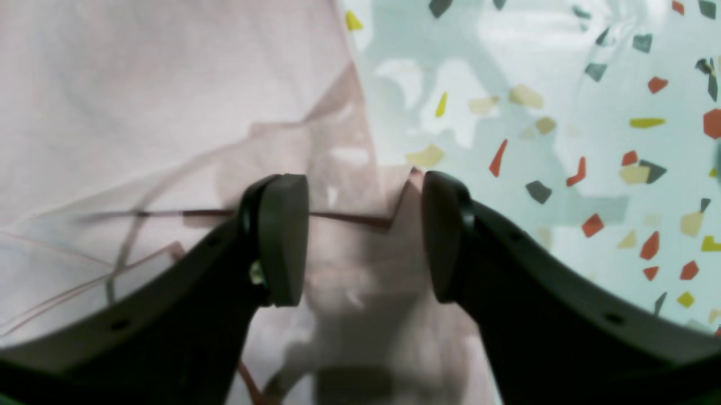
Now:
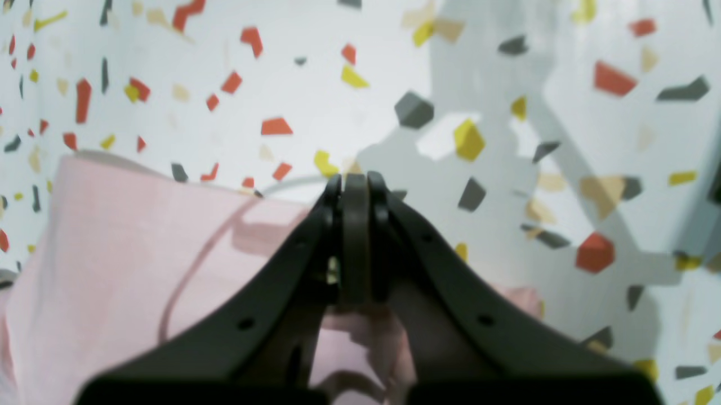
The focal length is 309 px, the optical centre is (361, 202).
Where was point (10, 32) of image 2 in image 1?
out of view
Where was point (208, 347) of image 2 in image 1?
on the gripper
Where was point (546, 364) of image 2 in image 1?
on the gripper
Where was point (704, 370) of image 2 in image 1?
out of view
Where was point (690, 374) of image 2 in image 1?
out of view
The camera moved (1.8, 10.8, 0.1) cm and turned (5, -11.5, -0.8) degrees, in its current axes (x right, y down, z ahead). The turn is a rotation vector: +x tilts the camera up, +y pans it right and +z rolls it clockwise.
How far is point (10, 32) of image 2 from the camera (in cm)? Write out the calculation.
Same point in image 1: out of view, so can't triangulate
Estimated depth ≈ 16.2 cm
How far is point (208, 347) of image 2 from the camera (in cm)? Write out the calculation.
Same point in image 1: it moves with the camera, so can't triangulate
Estimated depth ≈ 5.1 cm
